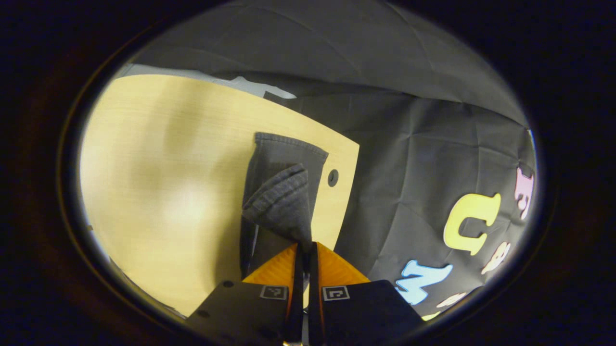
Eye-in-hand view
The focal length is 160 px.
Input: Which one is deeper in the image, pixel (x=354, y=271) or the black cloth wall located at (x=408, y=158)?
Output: The more distant is the black cloth wall located at (x=408, y=158).
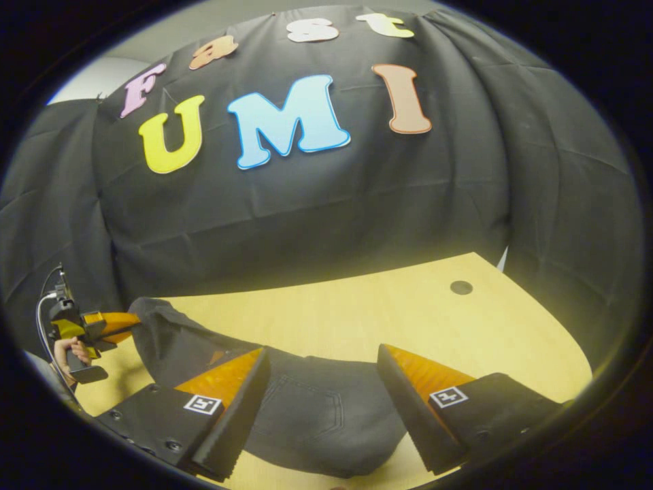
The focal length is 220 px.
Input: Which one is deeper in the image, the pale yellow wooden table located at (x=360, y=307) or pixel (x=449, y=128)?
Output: The more distant is pixel (x=449, y=128).
